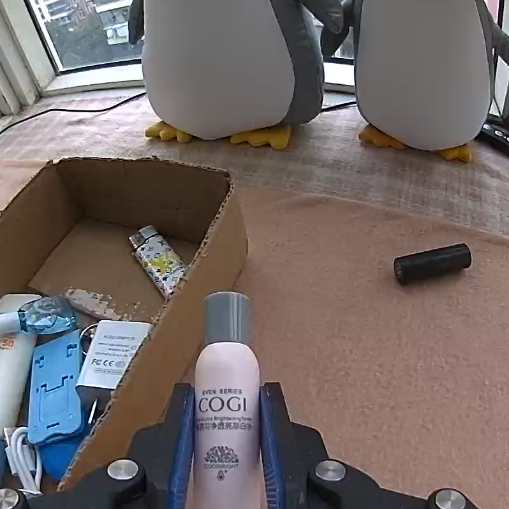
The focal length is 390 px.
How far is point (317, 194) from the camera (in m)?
0.286
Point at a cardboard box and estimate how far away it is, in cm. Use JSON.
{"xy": [218, 246], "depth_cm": 20.2}
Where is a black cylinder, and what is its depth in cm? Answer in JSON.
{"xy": [432, 263], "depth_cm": 21.9}
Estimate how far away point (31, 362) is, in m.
0.231
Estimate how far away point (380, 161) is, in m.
0.302
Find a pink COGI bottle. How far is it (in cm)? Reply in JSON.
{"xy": [228, 380], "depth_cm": 10.9}
